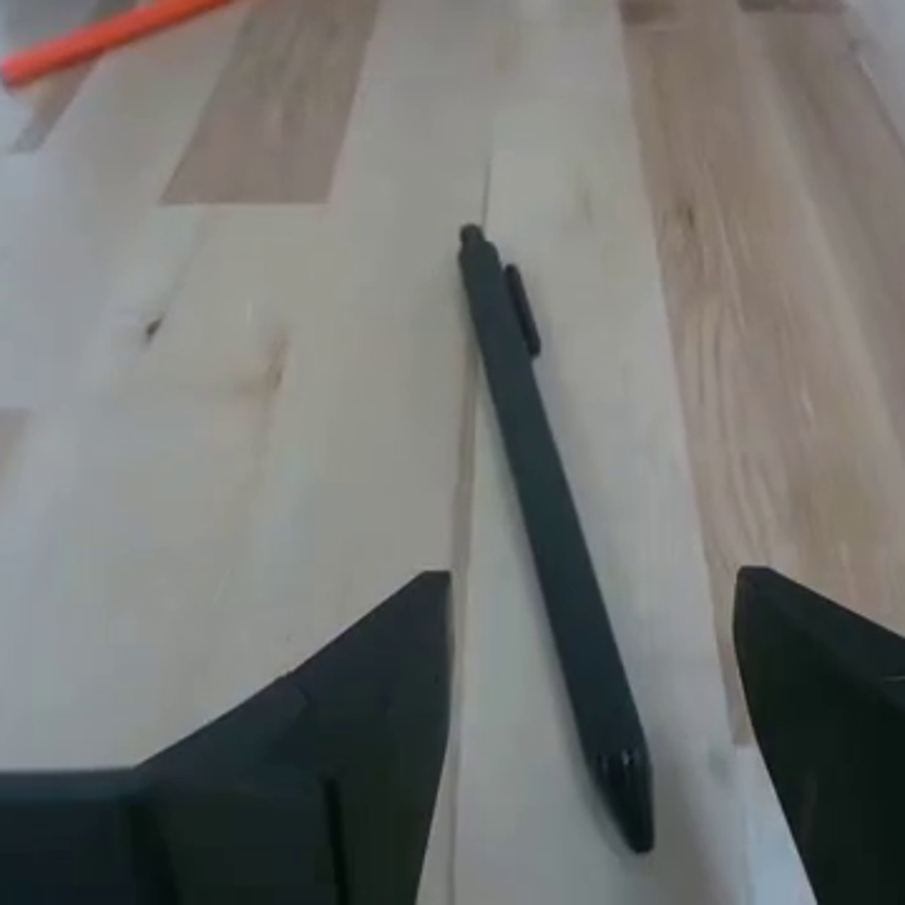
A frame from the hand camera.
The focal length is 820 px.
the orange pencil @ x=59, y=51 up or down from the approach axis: up
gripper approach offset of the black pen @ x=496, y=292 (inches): 4
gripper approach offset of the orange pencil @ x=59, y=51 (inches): 8
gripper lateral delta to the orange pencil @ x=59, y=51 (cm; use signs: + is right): -16
